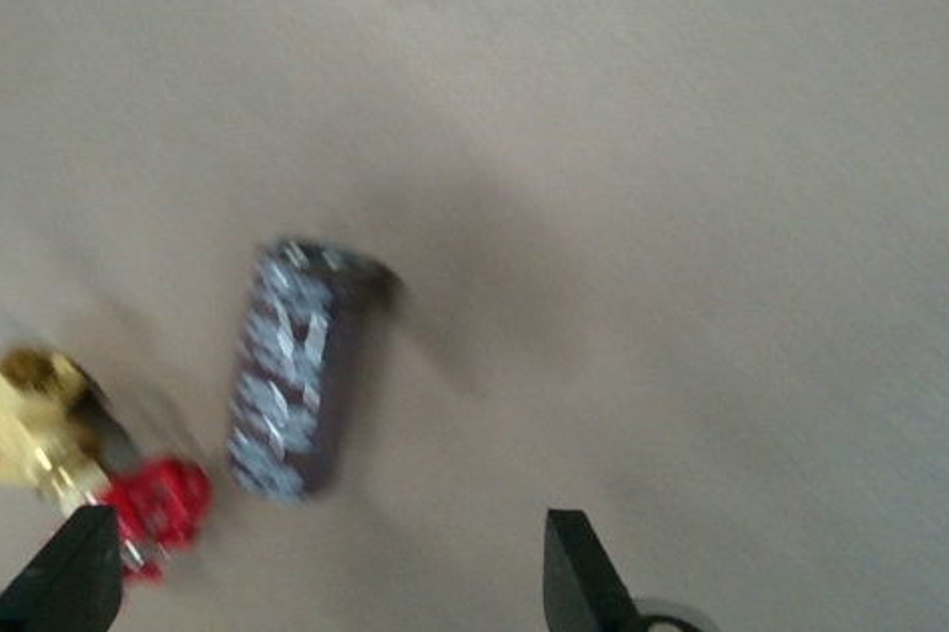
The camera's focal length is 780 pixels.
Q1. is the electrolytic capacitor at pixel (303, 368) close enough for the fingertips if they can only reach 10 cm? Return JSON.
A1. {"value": true}

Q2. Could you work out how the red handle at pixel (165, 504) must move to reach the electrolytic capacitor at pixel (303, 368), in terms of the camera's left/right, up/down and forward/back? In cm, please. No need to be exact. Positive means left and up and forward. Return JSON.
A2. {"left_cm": -4, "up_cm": 4, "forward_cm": -2}

